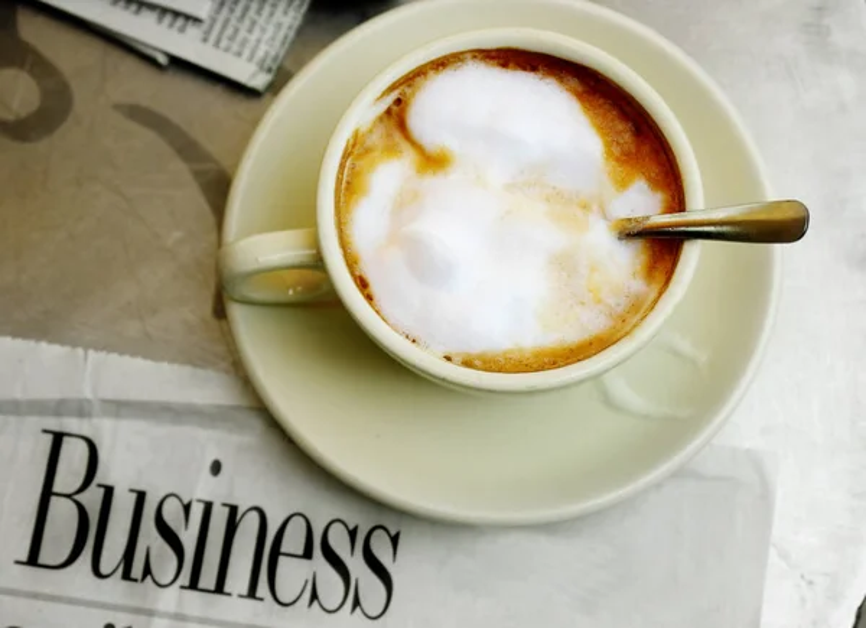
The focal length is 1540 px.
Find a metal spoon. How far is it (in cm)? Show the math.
Pixel: (723, 224)
Endpoints: (612, 227), (807, 220)
Span in pixels = √((807 - 612)² + (227 - 220)²) = 195 px
Real span ≈ 4.9 cm
Depth = focal length · real span / span in pixels = 1540 · 4.9 / 195 = 38.7 cm
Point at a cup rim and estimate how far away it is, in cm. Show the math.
Pixel: (432, 360)
Endpoints: (374, 339), (640, 77)
Span in pixels = √((640 - 374)² + (339 - 77)²) = 373 px
Real span ≈ 9.3 cm
Depth = focal length · real span / span in pixels = 1540 · 9.3 / 373 = 38.4 cm
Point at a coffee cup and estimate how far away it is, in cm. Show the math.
Pixel: (339, 276)
Endpoints: (222, 285), (699, 181)
Span in pixels = √((699 - 222)² + (285 - 181)²) = 488 px
Real span ≈ 12.4 cm
Depth = focal length · real span / span in pixels = 1540 · 12.4 / 488 = 39.1 cm
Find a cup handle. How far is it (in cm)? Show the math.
Pixel: (274, 269)
Endpoints: (218, 269), (324, 267)
Span in pixels = √((324 - 218)² + (269 - 267)²) = 106 px
Real span ≈ 2.7 cm
Depth = focal length · real span / span in pixels = 1540 · 2.7 / 106 = 39.2 cm
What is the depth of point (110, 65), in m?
0.490
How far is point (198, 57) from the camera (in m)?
0.483
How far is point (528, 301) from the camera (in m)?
0.387
